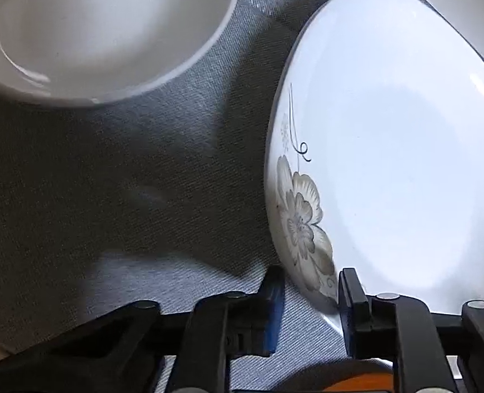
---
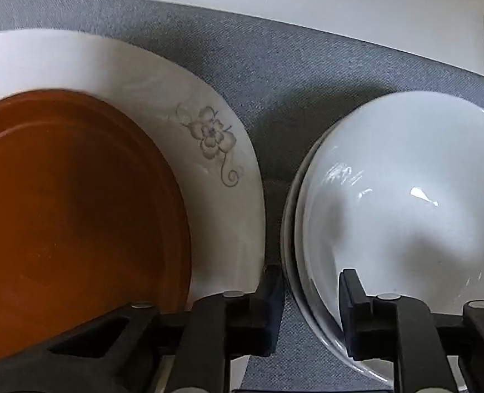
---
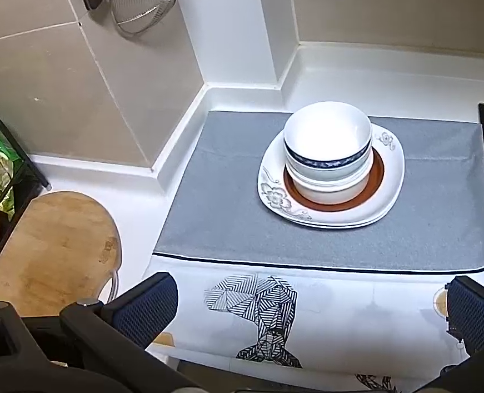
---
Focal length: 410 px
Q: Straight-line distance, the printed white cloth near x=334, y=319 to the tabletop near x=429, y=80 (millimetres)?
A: 503
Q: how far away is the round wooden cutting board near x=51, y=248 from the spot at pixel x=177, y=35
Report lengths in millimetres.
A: 409
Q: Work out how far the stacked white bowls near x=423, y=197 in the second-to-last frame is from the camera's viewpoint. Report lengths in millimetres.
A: 165
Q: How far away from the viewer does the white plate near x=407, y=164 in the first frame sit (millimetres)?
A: 241
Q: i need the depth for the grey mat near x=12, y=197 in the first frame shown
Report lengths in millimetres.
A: 151
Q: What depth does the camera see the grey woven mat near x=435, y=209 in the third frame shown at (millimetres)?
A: 543
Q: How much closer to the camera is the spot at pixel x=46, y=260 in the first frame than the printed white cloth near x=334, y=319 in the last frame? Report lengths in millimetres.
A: 330
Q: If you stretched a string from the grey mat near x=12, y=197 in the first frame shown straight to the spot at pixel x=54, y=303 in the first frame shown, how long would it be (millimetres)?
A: 44
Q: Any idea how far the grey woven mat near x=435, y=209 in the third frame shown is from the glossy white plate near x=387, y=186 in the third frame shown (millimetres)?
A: 75
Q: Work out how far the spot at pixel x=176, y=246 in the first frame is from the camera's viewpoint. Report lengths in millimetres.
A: 178
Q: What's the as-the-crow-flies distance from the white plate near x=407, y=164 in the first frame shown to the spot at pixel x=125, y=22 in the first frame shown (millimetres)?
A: 179
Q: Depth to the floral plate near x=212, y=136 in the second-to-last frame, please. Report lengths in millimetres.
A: 174
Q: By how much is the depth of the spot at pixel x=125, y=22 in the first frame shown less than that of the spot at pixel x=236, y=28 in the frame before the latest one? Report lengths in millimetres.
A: 40
